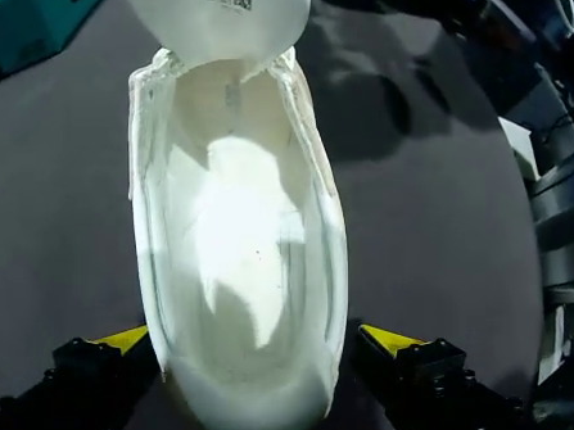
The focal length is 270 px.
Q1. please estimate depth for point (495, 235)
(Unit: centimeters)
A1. 21.7 cm.

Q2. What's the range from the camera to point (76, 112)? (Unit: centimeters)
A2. 19.5 cm.

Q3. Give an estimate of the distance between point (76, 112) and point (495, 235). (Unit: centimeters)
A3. 43.7 cm.

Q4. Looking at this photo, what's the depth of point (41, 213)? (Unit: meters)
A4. 0.161 m.

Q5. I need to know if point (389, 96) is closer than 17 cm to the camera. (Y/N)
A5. N.

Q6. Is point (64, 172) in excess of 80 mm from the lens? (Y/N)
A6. Y.

